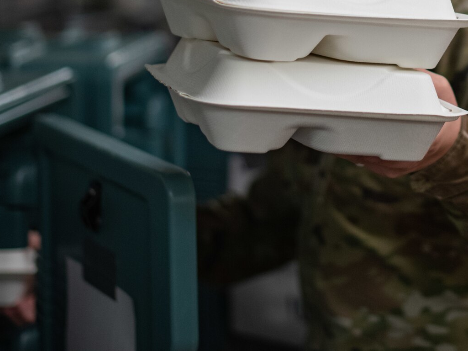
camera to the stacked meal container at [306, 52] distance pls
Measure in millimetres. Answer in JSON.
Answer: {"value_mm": 917}
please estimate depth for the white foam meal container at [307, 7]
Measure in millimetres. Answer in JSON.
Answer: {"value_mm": 903}
